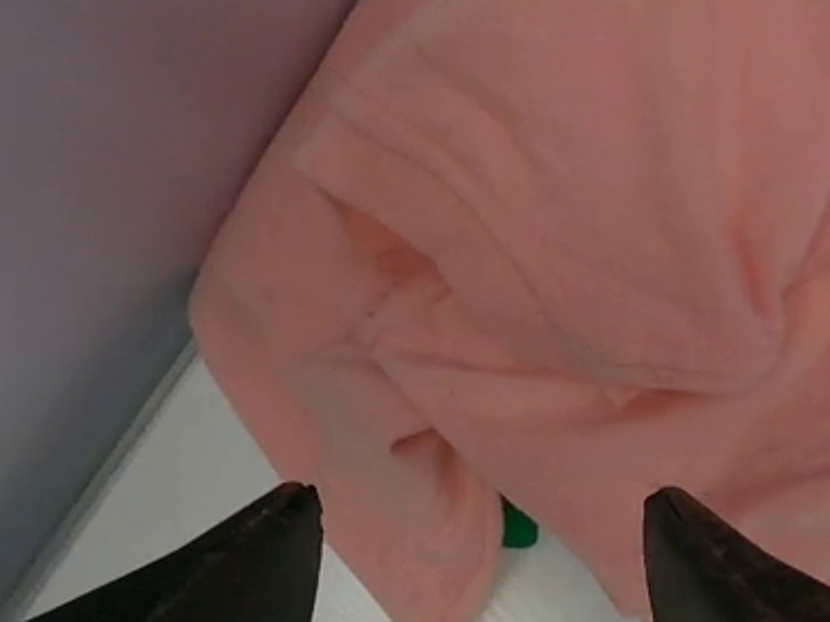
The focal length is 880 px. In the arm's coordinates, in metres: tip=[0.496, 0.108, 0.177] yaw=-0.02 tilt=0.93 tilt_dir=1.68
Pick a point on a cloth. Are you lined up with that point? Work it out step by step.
Cloth: at (653, 187)
Going straight down, the gripper lands at: (547, 474)
Offset right in the picture ≈ 0.030 m
Offset up in the picture ≈ 0.067 m
Picture right, in the arm's axes = (cos(yaw), sin(yaw)) = (cos(-0.02), sin(-0.02)) = (1.000, -0.020)
Picture up, in the arm's axes = (-sin(yaw), cos(yaw)) = (0.020, 1.000)
Move = offset right * picture right + offset up * picture up = 0.030 * (1.000, -0.020) + 0.067 * (0.020, 1.000) = (0.031, 0.066) m
Target = tip + move = (0.496, 0.108) + (0.031, 0.066) = (0.527, 0.174) m
Length of the move = sqrt(0.031^2 + 0.066^2) = 0.073 m
Lined up (within 0.02 m)? 0.073 >= 0.02, so no
